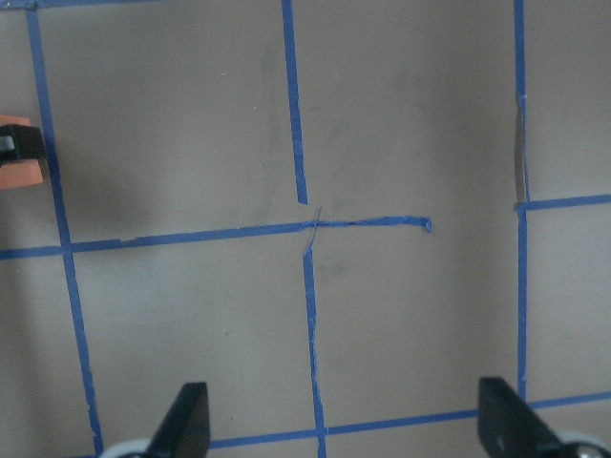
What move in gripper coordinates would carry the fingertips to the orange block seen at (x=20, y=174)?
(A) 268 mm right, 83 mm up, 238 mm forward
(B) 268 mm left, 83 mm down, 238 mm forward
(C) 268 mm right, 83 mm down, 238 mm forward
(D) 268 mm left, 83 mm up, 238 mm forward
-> D
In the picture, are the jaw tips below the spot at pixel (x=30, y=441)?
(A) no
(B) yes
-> A
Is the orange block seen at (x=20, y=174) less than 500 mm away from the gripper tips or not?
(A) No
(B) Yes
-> B
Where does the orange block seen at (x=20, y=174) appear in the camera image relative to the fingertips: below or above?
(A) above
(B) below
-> A
